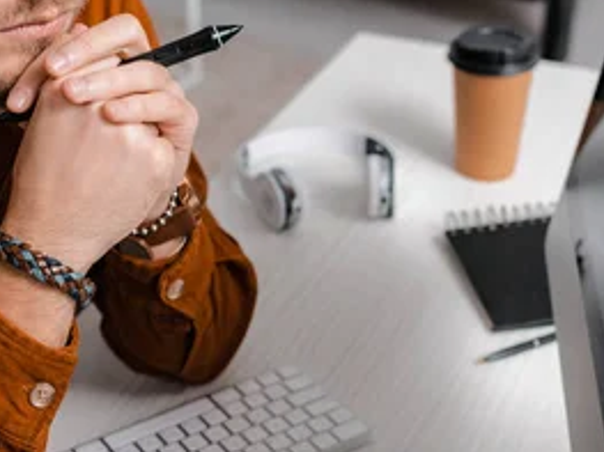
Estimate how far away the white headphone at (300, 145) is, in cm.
129.5
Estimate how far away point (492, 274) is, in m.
1.22
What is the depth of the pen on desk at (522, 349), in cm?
110.4
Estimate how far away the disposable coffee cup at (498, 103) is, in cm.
132.4
